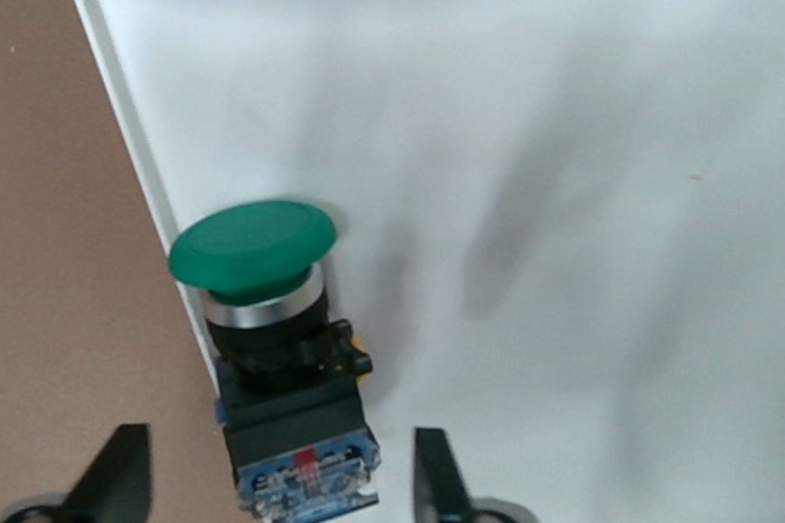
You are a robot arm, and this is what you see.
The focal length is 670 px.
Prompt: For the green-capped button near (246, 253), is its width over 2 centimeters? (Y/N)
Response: Y

